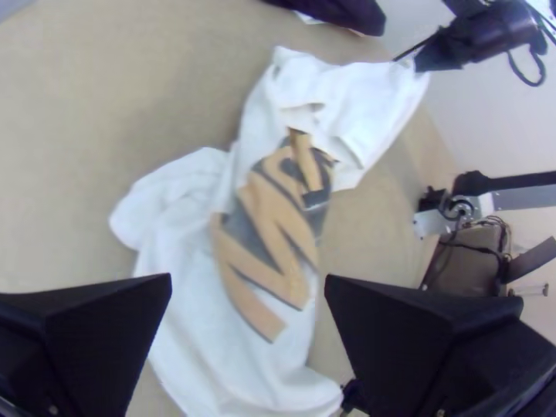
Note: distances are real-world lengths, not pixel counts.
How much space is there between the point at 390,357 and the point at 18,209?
0.942 ft

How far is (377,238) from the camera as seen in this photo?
0.381 m

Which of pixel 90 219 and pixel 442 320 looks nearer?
pixel 442 320

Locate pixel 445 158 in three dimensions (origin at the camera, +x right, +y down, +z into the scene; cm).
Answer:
(44.0, -12.9, 58.5)

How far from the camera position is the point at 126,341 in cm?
6.4

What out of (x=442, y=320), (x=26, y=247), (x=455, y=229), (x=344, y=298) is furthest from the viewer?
(x=455, y=229)

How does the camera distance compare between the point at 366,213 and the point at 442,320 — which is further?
the point at 366,213

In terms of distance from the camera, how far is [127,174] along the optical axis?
0.220 m

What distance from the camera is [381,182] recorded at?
40.7cm

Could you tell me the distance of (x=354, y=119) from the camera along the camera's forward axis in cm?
26.4

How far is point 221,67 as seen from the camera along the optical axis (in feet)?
0.953

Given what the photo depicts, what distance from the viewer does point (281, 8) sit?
0.371 metres

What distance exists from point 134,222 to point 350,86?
10.35 inches

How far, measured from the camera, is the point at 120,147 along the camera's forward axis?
0.219 m

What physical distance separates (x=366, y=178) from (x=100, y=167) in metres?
0.349

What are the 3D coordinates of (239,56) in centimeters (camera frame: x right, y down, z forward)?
(-4.6, -20.0, 30.7)

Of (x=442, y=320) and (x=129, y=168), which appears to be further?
(x=129, y=168)

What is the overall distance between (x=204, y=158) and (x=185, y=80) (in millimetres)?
113

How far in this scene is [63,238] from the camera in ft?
0.589

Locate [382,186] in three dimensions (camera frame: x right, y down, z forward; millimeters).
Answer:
(170, -36, 408)

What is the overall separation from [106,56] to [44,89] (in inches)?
3.18

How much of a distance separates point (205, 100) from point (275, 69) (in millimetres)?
85

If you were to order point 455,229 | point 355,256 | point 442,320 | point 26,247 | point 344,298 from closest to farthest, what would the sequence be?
point 442,320 → point 344,298 → point 26,247 → point 355,256 → point 455,229
